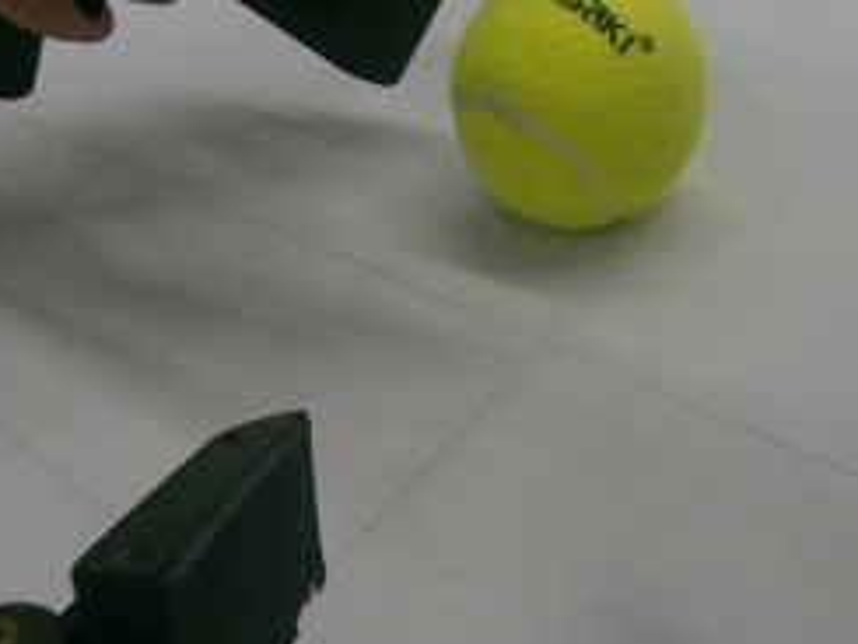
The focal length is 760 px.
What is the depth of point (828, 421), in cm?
16.8
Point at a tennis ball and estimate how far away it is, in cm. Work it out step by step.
Position in the image: (579, 71)
Edges: (457, 115), (702, 115)
Size in pixels = 702 - 457 = 245 px
Real size ≈ 6.1 cm
Depth = focal length · real size / size in pixels = 760 · 6.1 / 245 = 18.9 cm
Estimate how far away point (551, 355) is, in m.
0.187
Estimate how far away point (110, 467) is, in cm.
17.2
